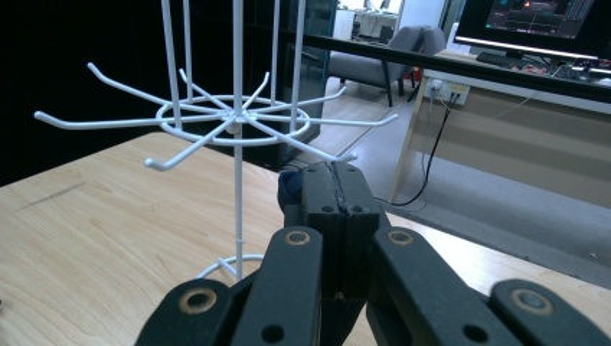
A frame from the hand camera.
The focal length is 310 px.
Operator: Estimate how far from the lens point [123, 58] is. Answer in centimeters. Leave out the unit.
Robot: 118.4
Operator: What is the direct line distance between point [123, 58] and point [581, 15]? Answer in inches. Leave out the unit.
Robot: 72.2
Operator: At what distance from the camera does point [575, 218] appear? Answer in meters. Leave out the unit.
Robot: 1.694
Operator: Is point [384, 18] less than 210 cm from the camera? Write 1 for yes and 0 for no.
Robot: 0
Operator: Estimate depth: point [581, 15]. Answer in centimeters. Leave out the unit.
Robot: 127.4
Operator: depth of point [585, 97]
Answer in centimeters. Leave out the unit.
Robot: 81.9
